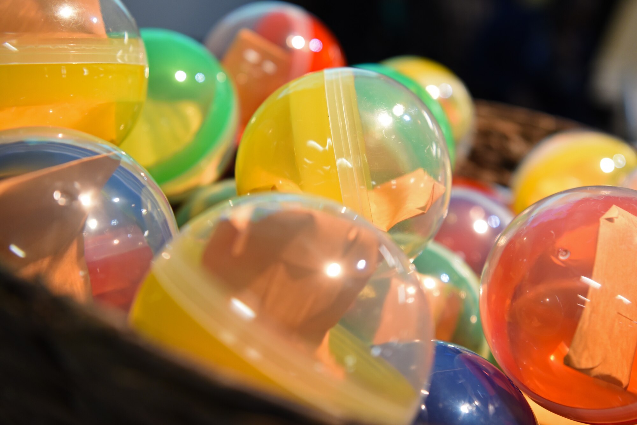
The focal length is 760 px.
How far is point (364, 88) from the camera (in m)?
0.236
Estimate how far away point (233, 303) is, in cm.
17.6
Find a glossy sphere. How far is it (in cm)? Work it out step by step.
Location: (351, 150)
Edges: (254, 116), (449, 186)
Apparent span = √((449 − 254)² + (186 − 116)²) = 207 px
Physical span ≈ 6.2 cm
Distance from the camera = focal length × physical span ÷ apparent span = 760 × 6.2 ÷ 207 = 22.8 cm
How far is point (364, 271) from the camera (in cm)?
18.9
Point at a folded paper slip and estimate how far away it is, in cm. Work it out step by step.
Location: (293, 268)
Edges: (203, 258), (370, 277)
Apparent span = √((370 − 203)² + (277 − 258)²) = 168 px
Physical span ≈ 4.0 cm
Distance from the camera = focal length × physical span ÷ apparent span = 760 × 4.0 ÷ 168 = 18.1 cm
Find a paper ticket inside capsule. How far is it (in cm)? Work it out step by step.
Location: (404, 198)
Edges: (371, 214), (437, 182)
Apparent span = √((437 − 371)² + (214 − 182)²) = 73 px
Physical span ≈ 2.2 cm
Distance from the camera = focal length × physical span ÷ apparent span = 760 × 2.2 ÷ 73 = 22.9 cm
